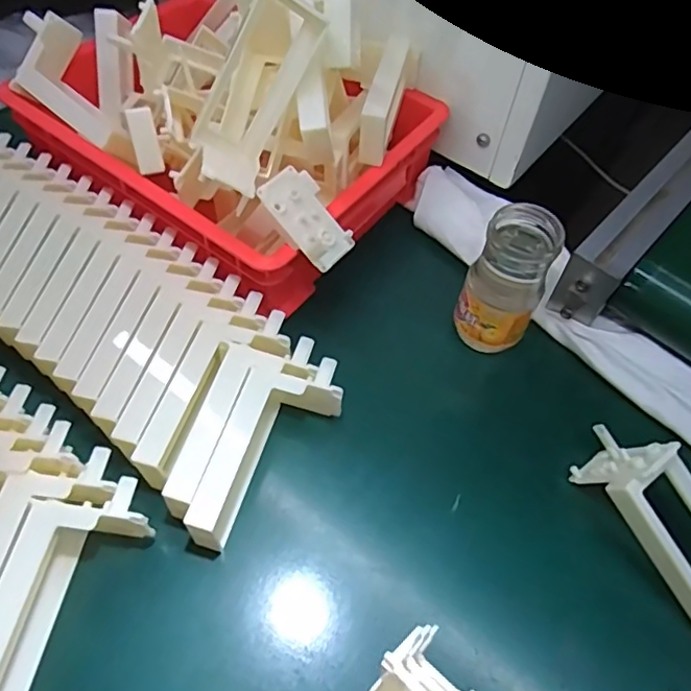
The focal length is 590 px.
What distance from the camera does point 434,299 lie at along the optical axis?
536 mm

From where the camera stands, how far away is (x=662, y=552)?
14.97 inches

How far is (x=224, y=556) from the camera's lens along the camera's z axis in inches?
15.89

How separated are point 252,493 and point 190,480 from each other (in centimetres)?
6.3

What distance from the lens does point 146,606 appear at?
38.7 cm

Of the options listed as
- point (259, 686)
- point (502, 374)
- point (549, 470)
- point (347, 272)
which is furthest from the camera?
point (347, 272)

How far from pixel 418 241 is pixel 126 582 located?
38.2 cm

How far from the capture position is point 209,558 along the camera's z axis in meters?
0.403

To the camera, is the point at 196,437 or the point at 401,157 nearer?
the point at 196,437

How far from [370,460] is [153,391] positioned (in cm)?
16.8

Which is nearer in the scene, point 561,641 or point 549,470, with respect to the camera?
point 561,641

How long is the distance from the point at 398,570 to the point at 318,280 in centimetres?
25.6

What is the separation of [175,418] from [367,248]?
0.828ft

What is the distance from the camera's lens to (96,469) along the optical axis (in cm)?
37.9

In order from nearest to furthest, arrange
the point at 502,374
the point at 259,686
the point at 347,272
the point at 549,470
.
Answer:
the point at 259,686
the point at 549,470
the point at 502,374
the point at 347,272

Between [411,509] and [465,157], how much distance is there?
347 millimetres

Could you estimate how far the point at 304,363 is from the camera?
438 mm

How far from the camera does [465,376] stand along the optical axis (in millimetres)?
492

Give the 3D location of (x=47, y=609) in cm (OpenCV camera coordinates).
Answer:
(-19.0, 16.8, 37.3)

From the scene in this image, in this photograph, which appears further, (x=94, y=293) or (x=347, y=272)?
(x=347, y=272)

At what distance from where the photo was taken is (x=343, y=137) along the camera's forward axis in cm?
48.7

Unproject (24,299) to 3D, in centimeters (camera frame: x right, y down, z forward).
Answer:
(-24.7, -3.6, 45.2)

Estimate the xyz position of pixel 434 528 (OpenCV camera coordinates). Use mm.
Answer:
(64, 132, 422)
